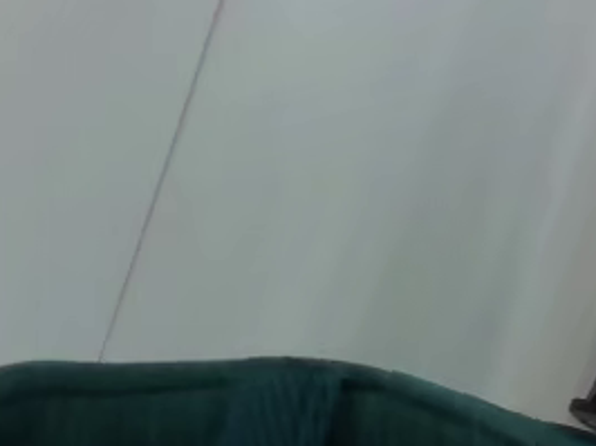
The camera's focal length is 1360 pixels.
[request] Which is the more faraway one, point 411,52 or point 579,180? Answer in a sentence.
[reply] Of the two, point 411,52 and point 579,180, the farther is point 579,180.
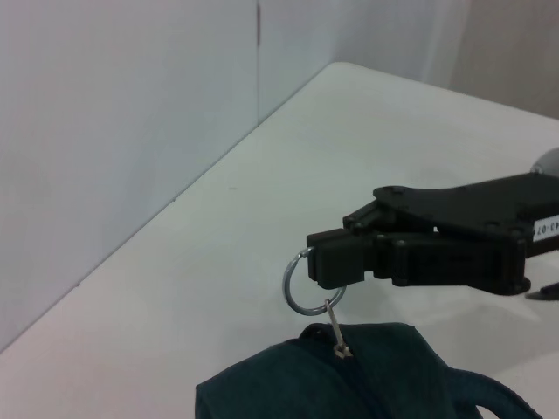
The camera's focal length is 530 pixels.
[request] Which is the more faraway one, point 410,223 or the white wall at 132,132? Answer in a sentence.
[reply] Of the two, point 410,223 and the white wall at 132,132, the farther is the white wall at 132,132.
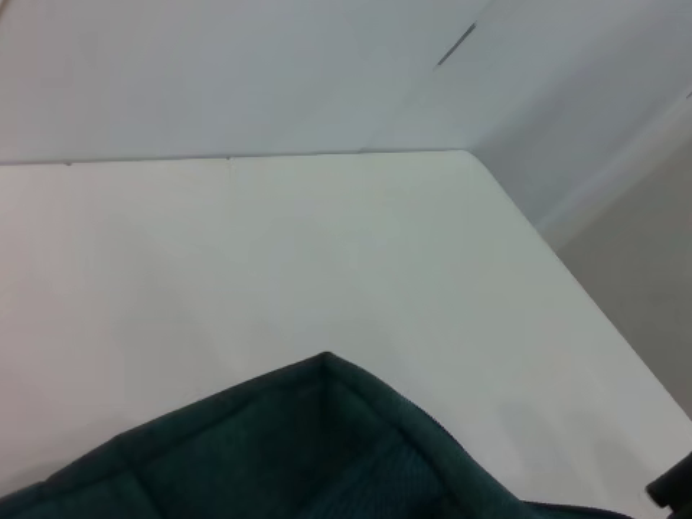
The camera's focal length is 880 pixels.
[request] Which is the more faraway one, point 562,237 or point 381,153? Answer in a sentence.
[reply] Of the two, point 562,237 and point 381,153, the farther is point 562,237.
